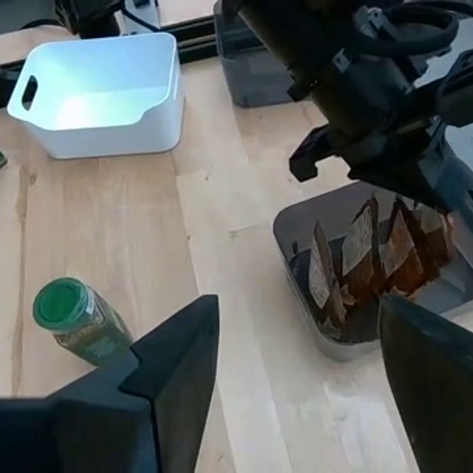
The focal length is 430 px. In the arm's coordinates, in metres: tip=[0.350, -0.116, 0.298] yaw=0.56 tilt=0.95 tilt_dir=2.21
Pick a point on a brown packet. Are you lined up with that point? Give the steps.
Brown packet: pixel (363, 277)
Going straight down, the gripper lands at: (308, 453)
Offset right in the image ≈ 0.051 m
Offset up in the image ≈ 0.118 m
Image right, in the arm's axes = (cos(yaw), sin(yaw)) = (cos(0.56), sin(0.56)) = (0.847, 0.531)
Image up, in the arm's axes = (-sin(yaw), cos(yaw)) = (-0.531, 0.847)
Move = offset right × image right + offset up × image up = 0.051 × (0.847, 0.531) + 0.118 × (-0.531, 0.847) = (-0.019, 0.127) m
Target = tip + move = (0.350, -0.116) + (-0.019, 0.127) = (0.331, 0.011) m
Distance to move = √((-0.019)² + 0.127²) = 0.128 m
Lined up (within 0.02 m)? 0.128 ≥ 0.02, so no
